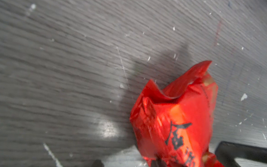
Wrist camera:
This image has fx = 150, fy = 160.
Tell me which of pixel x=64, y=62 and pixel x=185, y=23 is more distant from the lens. pixel x=185, y=23
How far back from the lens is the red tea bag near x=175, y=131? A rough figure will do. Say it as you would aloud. eighty-one millimetres
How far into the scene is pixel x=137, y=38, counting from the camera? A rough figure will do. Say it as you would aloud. ninety-one millimetres
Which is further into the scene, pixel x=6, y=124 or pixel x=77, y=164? pixel x=77, y=164
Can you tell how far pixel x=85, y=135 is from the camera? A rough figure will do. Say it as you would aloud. eighty-seven millimetres
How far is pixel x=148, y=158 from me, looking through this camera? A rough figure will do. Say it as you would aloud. ninety-eight millimetres
